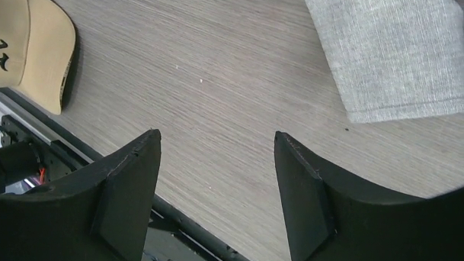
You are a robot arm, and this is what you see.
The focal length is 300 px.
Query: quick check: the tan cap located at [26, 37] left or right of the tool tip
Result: Left
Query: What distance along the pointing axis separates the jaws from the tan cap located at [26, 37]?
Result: 250 mm
